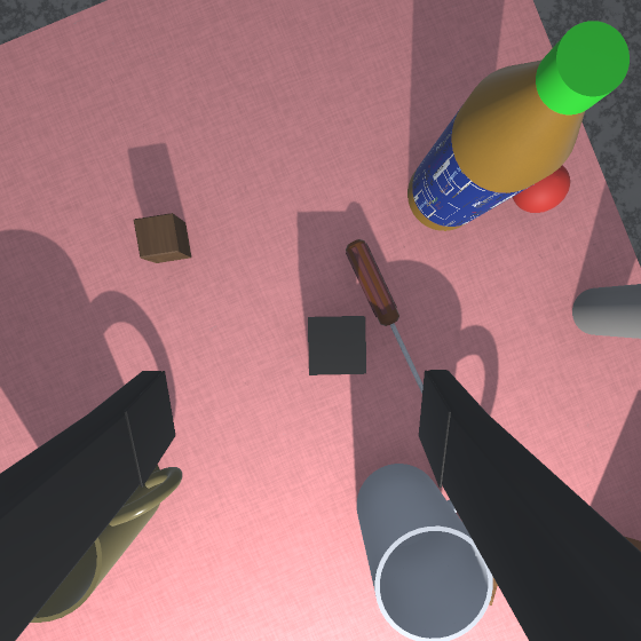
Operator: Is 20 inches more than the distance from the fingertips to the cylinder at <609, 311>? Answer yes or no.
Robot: yes
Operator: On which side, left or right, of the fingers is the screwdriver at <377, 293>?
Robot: Right for the screwdriver at <377, 293>.
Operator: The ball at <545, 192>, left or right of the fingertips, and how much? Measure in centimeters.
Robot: Roughly 17.6 centimeters to the right for the ball at <545, 192>.
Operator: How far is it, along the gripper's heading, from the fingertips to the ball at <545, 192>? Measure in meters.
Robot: Approximately 0.187 meters.
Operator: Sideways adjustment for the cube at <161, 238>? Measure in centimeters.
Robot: For the cube at <161, 238>: 11.5 centimeters to the left.
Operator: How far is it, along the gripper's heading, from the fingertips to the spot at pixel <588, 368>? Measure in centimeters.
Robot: 18.2 centimeters in the pointing direction.
